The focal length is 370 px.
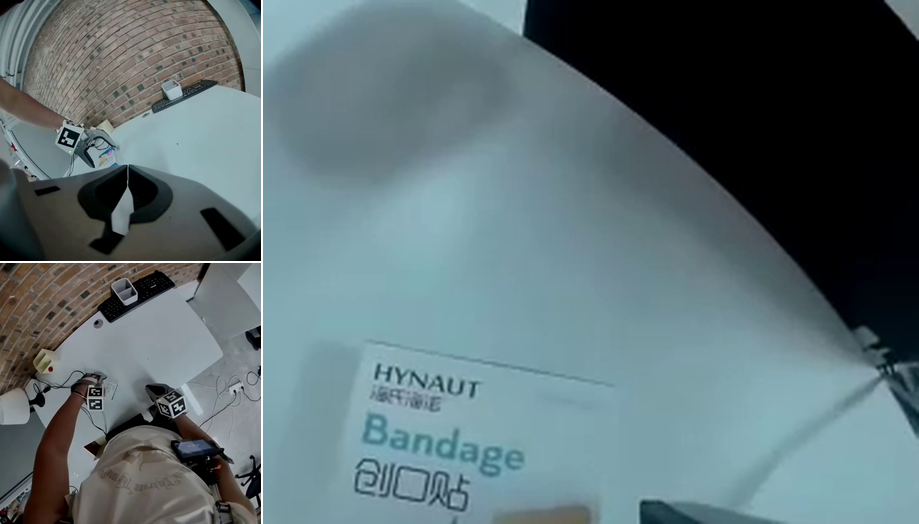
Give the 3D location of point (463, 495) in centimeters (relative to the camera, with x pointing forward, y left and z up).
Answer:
(9.6, 3.4, -7.1)

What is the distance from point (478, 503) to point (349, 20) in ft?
0.88

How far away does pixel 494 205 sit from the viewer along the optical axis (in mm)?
165

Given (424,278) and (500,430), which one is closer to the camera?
(500,430)

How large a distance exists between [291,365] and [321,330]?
18 mm

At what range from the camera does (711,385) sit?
0.17m

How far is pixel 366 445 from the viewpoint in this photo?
0.294 ft

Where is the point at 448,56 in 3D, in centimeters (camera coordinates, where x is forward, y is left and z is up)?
(19.8, 7.2, 12.1)

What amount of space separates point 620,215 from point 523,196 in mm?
48

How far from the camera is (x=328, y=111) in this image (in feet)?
0.51

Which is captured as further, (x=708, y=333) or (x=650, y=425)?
(x=708, y=333)

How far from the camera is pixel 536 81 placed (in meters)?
0.21

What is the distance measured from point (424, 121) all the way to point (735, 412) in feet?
0.66

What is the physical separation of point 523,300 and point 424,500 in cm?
8.5

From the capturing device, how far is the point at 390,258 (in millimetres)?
137

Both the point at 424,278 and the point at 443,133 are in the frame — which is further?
the point at 443,133

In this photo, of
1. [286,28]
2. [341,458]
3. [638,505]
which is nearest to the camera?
[341,458]

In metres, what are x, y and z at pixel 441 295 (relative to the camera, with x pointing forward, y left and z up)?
(0.139, 0.057, -0.012)

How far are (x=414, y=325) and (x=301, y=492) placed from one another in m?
0.08

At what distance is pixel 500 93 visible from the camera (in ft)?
0.65

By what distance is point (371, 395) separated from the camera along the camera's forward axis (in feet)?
0.32

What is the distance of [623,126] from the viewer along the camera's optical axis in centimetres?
22.2

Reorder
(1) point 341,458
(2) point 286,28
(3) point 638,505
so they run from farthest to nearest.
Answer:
(2) point 286,28
(3) point 638,505
(1) point 341,458
